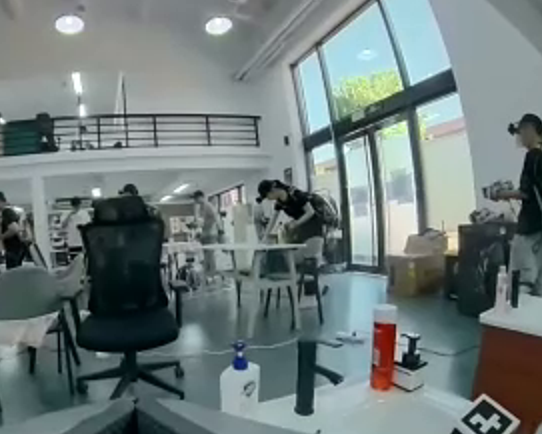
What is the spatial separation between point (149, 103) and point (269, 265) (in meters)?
5.102

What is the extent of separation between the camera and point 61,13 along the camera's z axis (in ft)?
15.142

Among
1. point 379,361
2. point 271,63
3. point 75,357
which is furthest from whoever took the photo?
point 271,63

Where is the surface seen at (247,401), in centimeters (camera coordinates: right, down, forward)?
(-2.4, 36.5, 55.7)

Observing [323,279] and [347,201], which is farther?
[347,201]

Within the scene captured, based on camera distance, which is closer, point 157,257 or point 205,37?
point 157,257

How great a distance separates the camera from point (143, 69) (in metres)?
6.038

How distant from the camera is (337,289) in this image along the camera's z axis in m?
4.402

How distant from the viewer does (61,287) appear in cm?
118.7

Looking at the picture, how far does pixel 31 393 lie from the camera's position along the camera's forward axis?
113.5 cm

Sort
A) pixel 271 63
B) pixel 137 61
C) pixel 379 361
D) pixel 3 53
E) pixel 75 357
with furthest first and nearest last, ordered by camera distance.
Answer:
pixel 271 63, pixel 137 61, pixel 3 53, pixel 75 357, pixel 379 361

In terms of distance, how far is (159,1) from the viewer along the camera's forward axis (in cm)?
531.6

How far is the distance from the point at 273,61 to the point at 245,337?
6234 millimetres

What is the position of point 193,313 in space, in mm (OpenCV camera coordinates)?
(-805, 1060, 3164)

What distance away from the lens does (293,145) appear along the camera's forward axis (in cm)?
667.2

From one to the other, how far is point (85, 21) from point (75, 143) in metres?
2.724

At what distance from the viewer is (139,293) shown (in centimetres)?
158.5

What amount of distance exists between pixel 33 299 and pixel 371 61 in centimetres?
582.1

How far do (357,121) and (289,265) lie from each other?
12.132 ft

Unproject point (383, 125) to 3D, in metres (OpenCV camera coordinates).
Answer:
(1.856, -1.464, 5.183)

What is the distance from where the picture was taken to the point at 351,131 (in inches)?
222.89

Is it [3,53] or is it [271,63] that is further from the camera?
[271,63]

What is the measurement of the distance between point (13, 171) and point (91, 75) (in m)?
2.801
